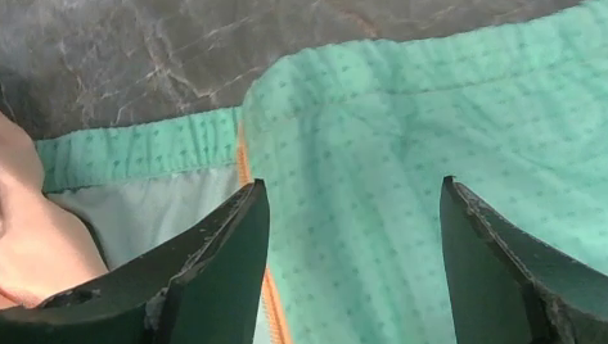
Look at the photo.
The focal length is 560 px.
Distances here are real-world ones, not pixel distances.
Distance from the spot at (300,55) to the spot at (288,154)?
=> ~3.3 centimeters
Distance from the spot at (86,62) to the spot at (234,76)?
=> ~5.7 centimeters
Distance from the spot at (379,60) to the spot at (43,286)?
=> ~13.0 centimeters
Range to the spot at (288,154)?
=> ~18.2 centimeters
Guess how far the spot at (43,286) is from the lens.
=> ~18.1 centimeters
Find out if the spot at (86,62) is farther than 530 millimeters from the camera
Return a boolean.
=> false
